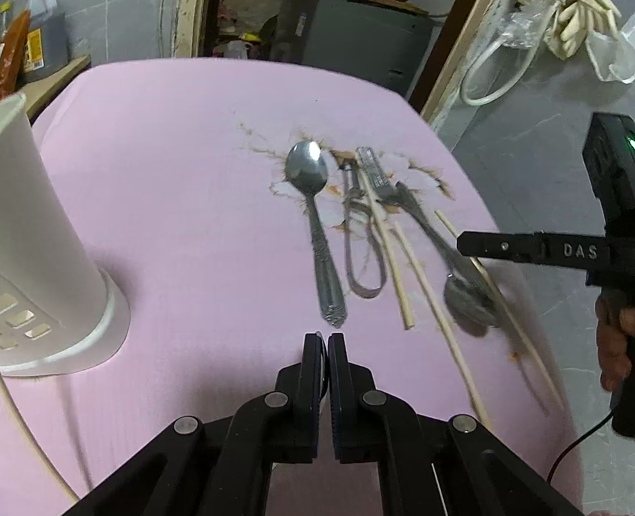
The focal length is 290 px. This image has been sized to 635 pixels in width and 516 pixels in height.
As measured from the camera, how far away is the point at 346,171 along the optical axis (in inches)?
10.17

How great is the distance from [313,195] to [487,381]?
0.624 feet

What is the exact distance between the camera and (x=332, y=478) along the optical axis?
0.366 feet

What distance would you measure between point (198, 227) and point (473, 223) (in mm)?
248

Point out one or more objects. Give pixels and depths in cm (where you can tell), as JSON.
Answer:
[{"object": "pink tablecloth", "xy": [177, 186], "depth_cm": 20.1}, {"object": "white plastic holder", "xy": [21, 242]}]

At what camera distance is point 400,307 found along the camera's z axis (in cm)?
17.9

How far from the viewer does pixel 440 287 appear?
0.643 ft

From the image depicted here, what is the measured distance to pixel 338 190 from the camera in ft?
0.785

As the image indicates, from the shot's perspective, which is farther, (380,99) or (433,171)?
(380,99)

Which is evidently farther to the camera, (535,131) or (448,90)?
(448,90)

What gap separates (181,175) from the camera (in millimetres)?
208

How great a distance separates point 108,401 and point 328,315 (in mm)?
135

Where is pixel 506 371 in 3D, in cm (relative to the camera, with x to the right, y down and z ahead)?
(13.8, 8.1, 16.6)

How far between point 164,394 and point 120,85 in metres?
0.321

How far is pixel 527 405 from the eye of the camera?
0.153 meters

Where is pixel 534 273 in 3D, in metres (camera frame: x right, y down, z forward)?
(0.560, 0.034, 0.595)

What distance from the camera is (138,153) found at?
0.209 metres

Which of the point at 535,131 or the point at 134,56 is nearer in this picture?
the point at 134,56
